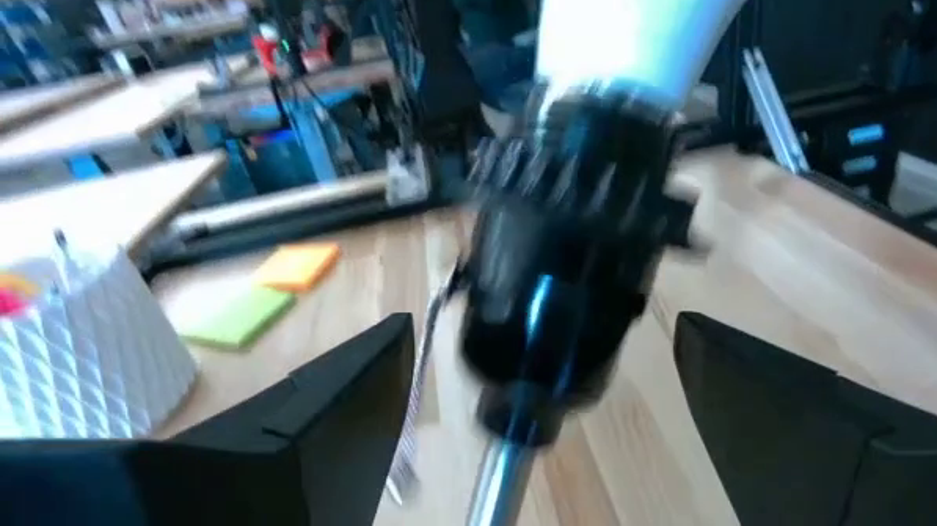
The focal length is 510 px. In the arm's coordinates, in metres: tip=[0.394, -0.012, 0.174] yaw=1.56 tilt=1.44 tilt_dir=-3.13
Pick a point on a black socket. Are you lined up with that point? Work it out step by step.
Black socket: pixel (567, 275)
Where the gripper would land if lowered straight down: (552, 336)
Gap right in the image ~ 0.005 m
Gap up in the image ~ 0.002 m
Image right, in the arm's axes = (cos(yaw), sin(yaw)) = (cos(1.56), sin(1.56)) = (0.011, 1.000)
Image up, in the arm's axes = (-sin(yaw), cos(yaw)) = (-1.000, 0.011)
Move = gap right * image right + gap up * image up = 0.005 * (0.011, 1.000) + 0.002 * (-1.000, 0.011) = (-0.002, 0.005) m
Target = tip + move = (0.394, -0.012) + (-0.002, 0.005) = (0.392, -0.007) m
Length of the move = sqrt((-0.002)**2 + 0.005**2) = 0.005 m
Lined up (within 0.02 m)? 0.005 < 0.02, so yes
